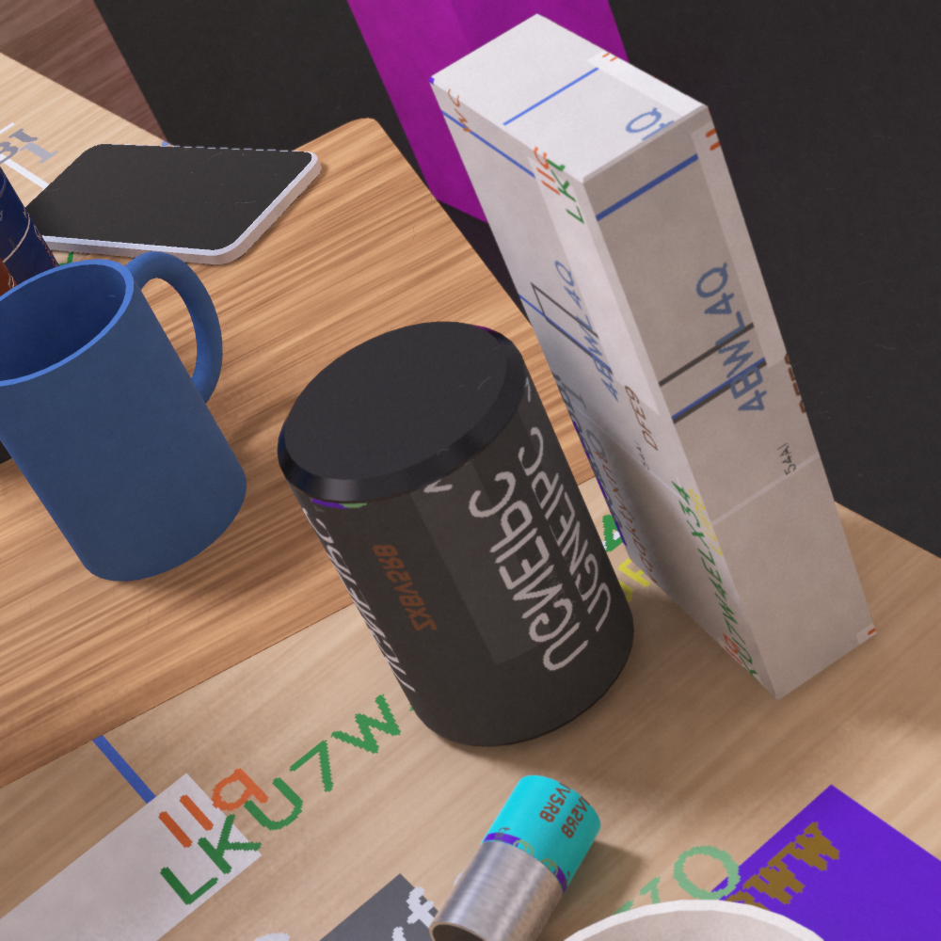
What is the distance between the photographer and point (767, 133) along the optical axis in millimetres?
2521

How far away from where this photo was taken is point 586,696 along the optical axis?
0.564 metres

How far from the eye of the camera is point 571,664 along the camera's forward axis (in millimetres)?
556

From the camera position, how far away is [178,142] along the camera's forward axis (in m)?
3.128

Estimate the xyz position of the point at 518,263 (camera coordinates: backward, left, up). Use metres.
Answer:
(-0.531, -0.013, 0.057)

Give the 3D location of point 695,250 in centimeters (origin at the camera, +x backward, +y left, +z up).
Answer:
(-46.3, -5.4, 5.3)

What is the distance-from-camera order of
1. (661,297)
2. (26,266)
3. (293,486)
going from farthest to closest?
(26,266), (293,486), (661,297)

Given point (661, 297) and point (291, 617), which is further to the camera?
point (291, 617)

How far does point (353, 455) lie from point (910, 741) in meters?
0.170

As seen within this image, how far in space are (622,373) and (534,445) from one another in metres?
0.038

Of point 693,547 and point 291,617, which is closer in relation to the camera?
point 693,547

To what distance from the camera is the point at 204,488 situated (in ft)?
2.272

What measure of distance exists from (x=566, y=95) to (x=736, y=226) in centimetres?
5.3

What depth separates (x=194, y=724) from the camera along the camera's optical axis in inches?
24.81

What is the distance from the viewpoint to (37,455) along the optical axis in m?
0.666

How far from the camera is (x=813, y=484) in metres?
0.516

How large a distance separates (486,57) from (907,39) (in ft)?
7.215
